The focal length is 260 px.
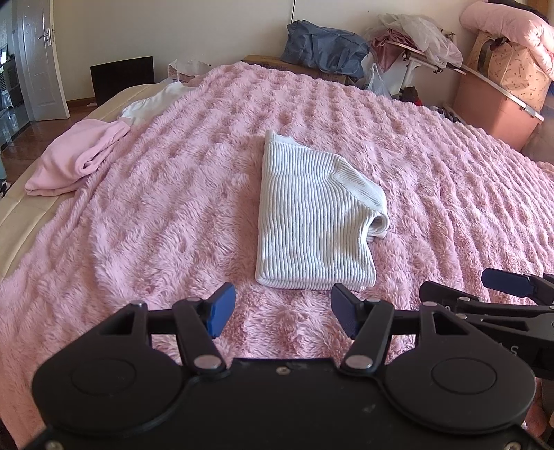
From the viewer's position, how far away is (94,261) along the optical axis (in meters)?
0.283

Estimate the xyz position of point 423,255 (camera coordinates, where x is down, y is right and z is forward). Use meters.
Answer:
(0.050, 0.226, 0.375)

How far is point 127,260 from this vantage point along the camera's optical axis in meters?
0.302

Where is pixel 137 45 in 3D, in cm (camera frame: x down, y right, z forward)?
(-143.9, -118.5, 142.7)

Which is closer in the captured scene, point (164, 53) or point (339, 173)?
point (339, 173)

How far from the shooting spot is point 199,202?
1.283ft

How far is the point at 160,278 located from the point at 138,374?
276 millimetres

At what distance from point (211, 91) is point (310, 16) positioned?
126.2 cm

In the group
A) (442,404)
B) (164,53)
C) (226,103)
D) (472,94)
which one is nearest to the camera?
(442,404)

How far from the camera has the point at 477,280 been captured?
35.8 centimetres

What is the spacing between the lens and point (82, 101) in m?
1.775

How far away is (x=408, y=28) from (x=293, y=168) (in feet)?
4.309

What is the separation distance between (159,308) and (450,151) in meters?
0.844

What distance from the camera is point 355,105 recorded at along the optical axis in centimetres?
75.8

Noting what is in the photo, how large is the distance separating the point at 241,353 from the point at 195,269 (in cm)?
12.7

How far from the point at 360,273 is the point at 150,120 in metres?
0.577

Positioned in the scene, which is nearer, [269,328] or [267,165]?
[269,328]

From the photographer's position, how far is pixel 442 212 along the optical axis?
44.5 centimetres

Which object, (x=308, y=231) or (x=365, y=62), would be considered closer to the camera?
(x=308, y=231)

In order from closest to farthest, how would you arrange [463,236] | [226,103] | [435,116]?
[463,236] → [226,103] → [435,116]

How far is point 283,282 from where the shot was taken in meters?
0.327

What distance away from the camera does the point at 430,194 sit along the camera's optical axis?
49.0 cm

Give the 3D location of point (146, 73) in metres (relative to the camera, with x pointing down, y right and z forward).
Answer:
(-1.178, -1.077, 1.522)
